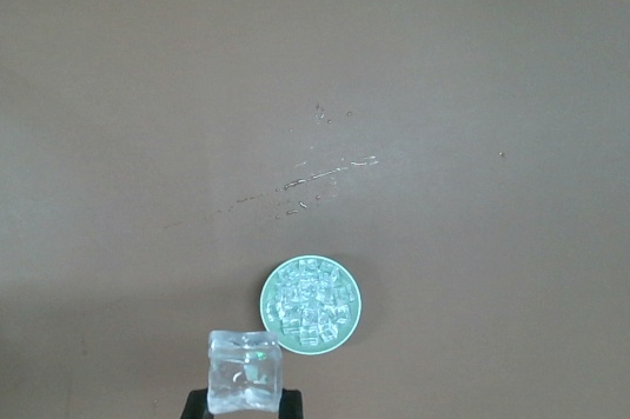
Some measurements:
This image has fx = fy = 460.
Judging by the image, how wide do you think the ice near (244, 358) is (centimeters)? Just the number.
2.7
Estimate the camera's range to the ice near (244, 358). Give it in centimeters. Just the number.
17.2
